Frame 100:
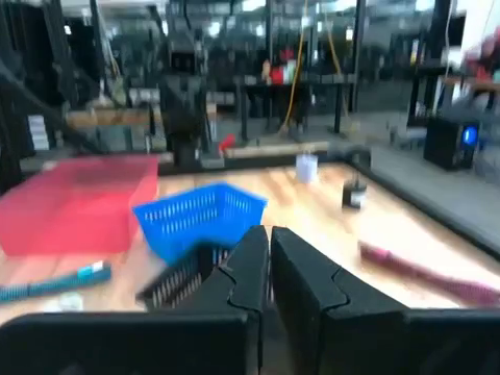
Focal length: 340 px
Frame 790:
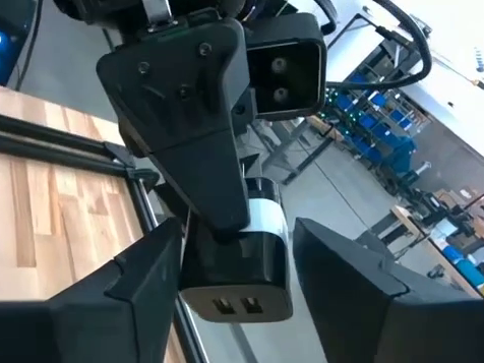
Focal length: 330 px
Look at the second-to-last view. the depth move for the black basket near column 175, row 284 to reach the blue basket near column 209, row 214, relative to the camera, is farther
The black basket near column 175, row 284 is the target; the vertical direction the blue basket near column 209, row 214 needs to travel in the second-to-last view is down.
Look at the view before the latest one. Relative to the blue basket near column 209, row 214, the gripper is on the right.
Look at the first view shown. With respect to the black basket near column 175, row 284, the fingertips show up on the right side of the frame.
